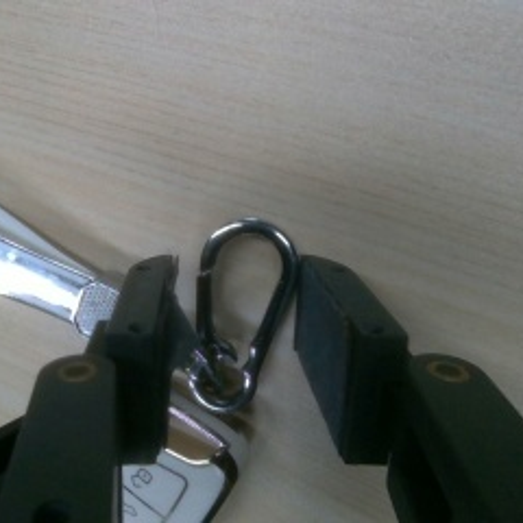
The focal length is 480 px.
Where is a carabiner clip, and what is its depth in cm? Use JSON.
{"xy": [221, 382], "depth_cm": 10.8}
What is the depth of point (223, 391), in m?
0.108
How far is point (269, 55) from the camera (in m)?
0.101
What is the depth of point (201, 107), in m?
0.109
